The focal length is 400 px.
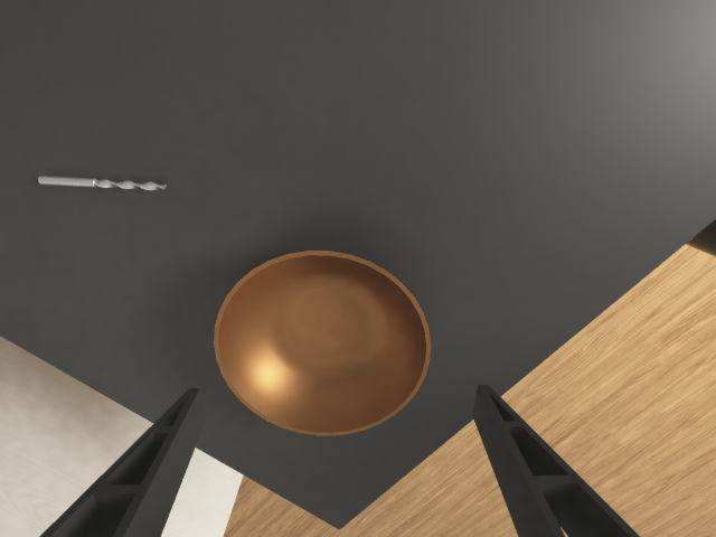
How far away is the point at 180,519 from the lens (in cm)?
62.4

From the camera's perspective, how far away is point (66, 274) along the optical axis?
11.41 inches

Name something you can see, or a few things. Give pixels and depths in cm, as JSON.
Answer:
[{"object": "bowl", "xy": [322, 342], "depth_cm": 30.4}]

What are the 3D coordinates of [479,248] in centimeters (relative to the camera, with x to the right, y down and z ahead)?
(8.5, -1.4, 27.8)

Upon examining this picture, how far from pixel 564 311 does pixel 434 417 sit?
0.135m

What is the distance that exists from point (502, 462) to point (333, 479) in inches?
10.73

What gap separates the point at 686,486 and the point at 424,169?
6.350 feet

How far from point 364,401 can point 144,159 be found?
22.8cm

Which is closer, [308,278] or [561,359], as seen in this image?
[308,278]

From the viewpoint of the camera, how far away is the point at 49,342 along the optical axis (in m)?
0.312

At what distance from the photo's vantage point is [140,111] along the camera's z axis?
0.812ft

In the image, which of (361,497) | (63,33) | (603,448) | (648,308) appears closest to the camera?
(63,33)

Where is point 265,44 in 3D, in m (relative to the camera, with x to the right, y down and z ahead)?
(-0.054, -0.132, 0.233)

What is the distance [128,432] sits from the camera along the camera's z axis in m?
0.670

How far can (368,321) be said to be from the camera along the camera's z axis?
296 millimetres

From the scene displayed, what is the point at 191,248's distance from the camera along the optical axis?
0.281 metres

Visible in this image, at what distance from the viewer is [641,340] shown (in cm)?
126.3
